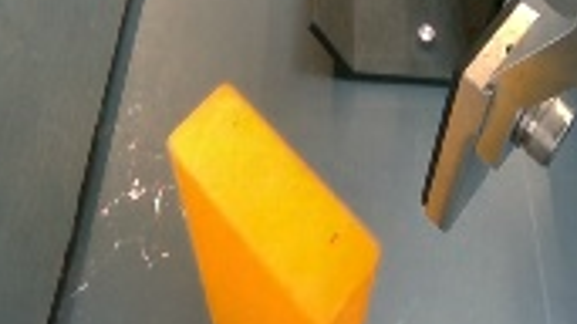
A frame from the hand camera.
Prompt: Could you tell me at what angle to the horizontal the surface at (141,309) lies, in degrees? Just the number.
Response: 0

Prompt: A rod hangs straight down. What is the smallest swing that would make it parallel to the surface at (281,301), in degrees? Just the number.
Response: 2

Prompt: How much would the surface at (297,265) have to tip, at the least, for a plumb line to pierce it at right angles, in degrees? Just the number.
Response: 1

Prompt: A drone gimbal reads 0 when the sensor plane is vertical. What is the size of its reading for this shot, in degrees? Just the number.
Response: 57

